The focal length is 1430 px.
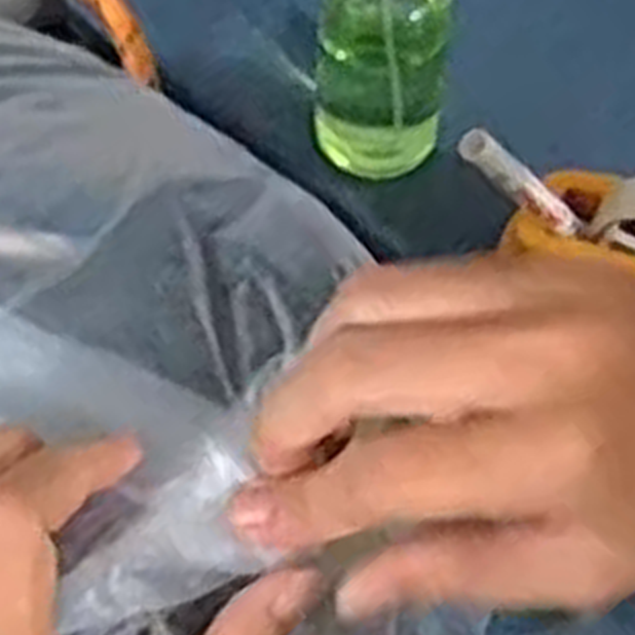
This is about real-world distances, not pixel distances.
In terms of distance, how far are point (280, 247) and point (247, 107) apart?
1.704 ft

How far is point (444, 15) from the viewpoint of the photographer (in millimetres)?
760

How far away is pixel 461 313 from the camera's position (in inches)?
11.97

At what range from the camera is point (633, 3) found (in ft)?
3.00

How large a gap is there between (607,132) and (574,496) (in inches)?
27.80

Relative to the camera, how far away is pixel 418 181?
0.81 m

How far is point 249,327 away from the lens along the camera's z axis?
35.1cm

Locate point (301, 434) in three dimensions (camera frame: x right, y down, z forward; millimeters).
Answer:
(-3, 25, 313)

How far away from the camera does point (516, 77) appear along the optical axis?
971mm

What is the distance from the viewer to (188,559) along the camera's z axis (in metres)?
0.33

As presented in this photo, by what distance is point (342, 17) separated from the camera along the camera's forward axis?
2.477 feet

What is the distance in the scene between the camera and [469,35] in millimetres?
968

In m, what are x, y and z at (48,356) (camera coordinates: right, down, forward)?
(-0.065, 0.009, 0.353)

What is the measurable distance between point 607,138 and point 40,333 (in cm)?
68.3

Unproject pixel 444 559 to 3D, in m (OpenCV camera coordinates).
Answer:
(0.029, 0.055, 0.326)
